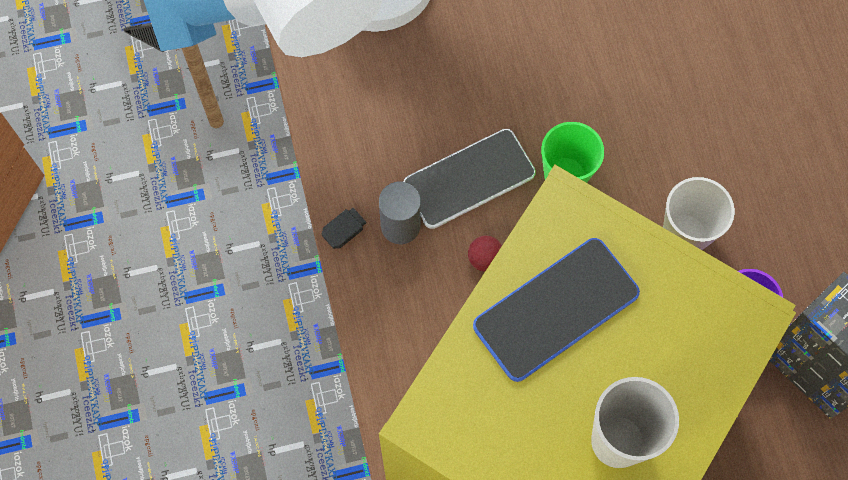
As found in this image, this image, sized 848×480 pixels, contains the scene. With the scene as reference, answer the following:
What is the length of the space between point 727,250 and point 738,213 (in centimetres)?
4.7

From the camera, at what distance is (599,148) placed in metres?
1.442

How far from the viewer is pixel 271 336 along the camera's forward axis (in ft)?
7.880

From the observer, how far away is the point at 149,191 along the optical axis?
2.490m

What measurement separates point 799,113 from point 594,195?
45.2cm

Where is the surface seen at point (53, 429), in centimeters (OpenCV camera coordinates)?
(-65.7, 33.6, 234.6)

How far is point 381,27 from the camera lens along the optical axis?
1552 mm

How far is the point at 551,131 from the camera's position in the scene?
1442mm

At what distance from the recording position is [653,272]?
1.173 m

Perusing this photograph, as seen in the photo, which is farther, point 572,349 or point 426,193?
point 426,193

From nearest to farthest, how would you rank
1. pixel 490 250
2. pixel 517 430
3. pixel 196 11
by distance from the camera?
pixel 517 430
pixel 196 11
pixel 490 250

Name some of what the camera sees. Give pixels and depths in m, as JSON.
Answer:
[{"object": "cylinder", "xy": [400, 212], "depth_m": 1.407}]

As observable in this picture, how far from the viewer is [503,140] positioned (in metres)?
1.512

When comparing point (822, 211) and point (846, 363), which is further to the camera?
point (822, 211)

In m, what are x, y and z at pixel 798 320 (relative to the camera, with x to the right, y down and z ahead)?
(0.370, 0.079, 1.305)

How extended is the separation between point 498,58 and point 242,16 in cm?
39.6

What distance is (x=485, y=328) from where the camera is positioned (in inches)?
45.18

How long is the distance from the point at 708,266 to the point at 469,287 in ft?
1.164
